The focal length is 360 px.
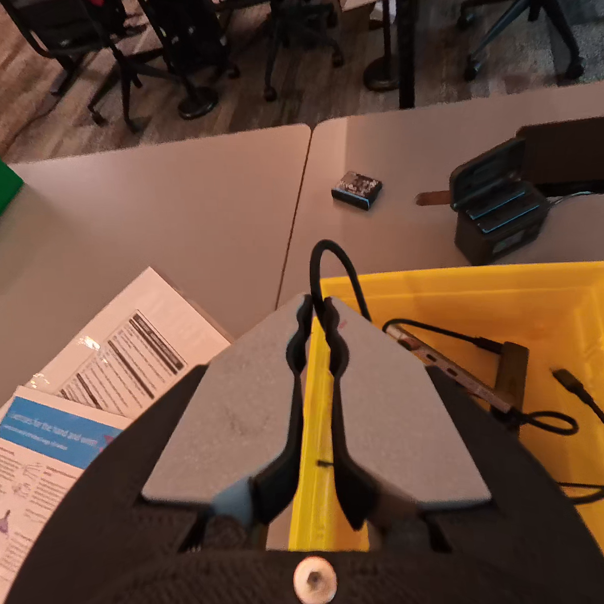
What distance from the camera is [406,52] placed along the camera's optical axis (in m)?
0.56

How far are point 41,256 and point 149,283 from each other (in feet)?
0.79

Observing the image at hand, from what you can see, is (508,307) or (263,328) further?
(508,307)

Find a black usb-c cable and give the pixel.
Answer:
(315, 267)

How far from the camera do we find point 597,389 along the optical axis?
9.42 inches

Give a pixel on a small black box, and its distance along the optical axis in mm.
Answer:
[357,189], 463 mm

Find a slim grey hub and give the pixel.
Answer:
(447, 366)

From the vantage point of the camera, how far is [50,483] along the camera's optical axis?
40.0cm

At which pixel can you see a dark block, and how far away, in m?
[512,371], 0.294 m

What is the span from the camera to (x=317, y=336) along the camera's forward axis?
28.0 centimetres

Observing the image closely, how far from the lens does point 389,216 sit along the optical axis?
0.45 meters

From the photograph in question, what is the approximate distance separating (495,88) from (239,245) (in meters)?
1.66

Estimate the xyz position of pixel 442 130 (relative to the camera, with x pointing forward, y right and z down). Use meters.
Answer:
(0.489, 0.187, -0.224)

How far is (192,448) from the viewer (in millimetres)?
72

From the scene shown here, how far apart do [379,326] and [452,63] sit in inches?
74.95

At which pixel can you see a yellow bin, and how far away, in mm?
[585, 320], 260 mm

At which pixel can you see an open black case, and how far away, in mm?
(498, 204), 346 mm

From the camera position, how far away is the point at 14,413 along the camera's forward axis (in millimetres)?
463

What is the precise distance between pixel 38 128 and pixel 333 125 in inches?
113.46

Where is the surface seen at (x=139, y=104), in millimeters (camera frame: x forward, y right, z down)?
(2393, -1000, -1211)

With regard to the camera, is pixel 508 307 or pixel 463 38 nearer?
pixel 508 307

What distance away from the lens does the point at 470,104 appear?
0.50 m

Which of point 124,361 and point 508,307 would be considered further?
point 124,361
